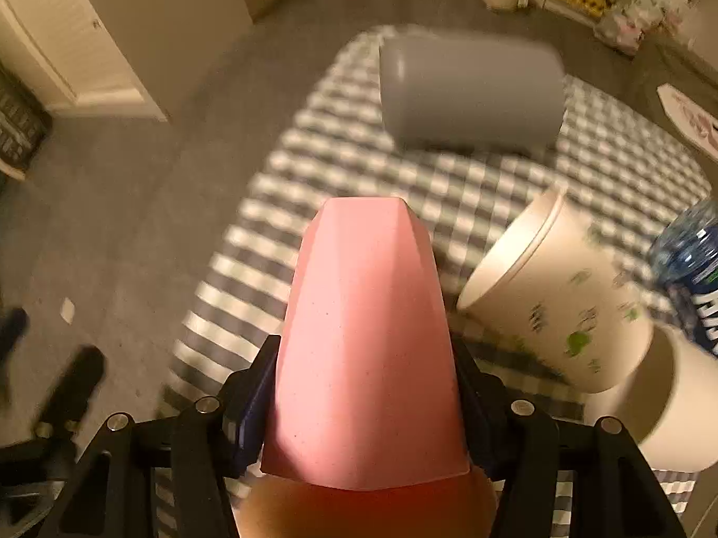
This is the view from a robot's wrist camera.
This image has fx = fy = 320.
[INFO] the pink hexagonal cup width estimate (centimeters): 5.1
